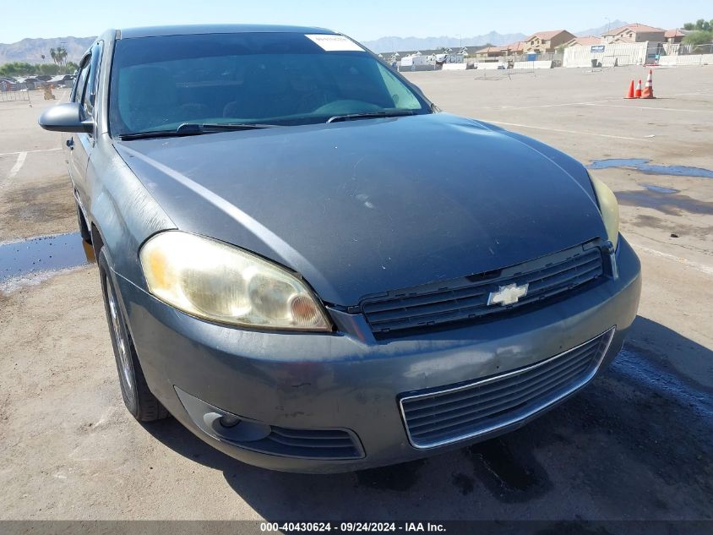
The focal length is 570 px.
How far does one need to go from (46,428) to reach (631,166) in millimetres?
7229

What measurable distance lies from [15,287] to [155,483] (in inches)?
105

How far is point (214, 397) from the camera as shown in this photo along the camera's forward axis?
1643 mm

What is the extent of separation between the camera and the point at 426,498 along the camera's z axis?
2.02 metres

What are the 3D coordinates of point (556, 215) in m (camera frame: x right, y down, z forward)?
(0.70, -0.18, 1.99)

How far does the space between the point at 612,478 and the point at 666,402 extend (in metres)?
0.65

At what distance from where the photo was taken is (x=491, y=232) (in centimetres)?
182

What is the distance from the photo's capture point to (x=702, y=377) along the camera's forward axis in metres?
2.70

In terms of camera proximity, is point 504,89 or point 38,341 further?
point 504,89

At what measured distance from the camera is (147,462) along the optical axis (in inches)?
87.9

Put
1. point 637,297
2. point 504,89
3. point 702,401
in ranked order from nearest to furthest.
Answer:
point 637,297
point 702,401
point 504,89

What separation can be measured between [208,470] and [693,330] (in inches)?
105

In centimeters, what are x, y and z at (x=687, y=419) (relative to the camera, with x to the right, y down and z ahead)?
(140, 64, 240)

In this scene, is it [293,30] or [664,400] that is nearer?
[664,400]

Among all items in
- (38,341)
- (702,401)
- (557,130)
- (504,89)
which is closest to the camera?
(702,401)

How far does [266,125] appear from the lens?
273cm

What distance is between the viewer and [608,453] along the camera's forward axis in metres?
2.21

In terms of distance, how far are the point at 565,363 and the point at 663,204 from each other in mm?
4459

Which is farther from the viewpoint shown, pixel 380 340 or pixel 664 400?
pixel 664 400

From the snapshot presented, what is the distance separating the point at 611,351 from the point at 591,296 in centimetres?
29

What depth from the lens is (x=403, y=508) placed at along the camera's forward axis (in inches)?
77.7

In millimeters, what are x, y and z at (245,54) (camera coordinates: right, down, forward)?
(-610, -1169, 3126)

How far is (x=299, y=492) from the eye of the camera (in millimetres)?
2063
